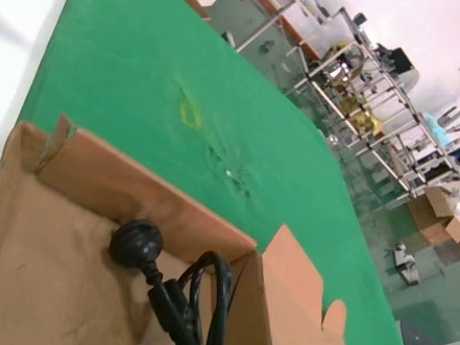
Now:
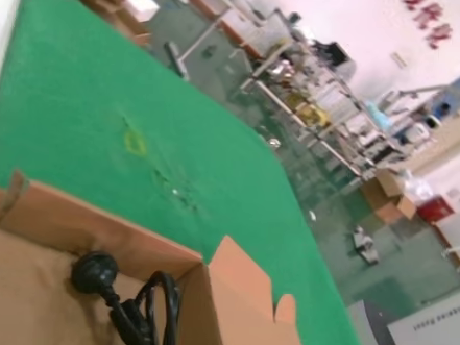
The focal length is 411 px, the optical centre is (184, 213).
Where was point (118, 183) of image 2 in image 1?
[169, 154]
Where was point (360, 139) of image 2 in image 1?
[413, 153]
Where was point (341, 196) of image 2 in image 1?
[386, 210]
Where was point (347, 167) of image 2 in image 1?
[396, 181]
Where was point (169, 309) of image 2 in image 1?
[221, 295]
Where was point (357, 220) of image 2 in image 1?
[400, 237]
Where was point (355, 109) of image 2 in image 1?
[412, 121]
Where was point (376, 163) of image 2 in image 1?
[427, 180]
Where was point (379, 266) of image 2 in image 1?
[418, 287]
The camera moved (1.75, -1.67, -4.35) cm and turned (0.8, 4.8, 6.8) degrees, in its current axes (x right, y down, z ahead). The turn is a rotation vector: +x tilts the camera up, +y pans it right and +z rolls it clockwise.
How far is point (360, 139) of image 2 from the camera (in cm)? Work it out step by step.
Match in image 1: (413, 153)
Lens distortion: small
Corrected for the turn = (413, 153) rotated by (-0.8, -4.8, -6.8) degrees = (362, 138)
Parallax in x = 362 - 360 = 2 px, too small to triangulate
Depth by eye ≈ 529.2 cm
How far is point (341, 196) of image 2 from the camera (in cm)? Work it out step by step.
Match in image 1: (386, 210)
Lens distortion: small
Corrected for the turn = (386, 210) rotated by (-0.8, -4.8, -6.8) degrees = (344, 195)
Parallax in x = 344 - 341 = 3 px, too small to triangulate
Depth by eye ≈ 439.6 cm
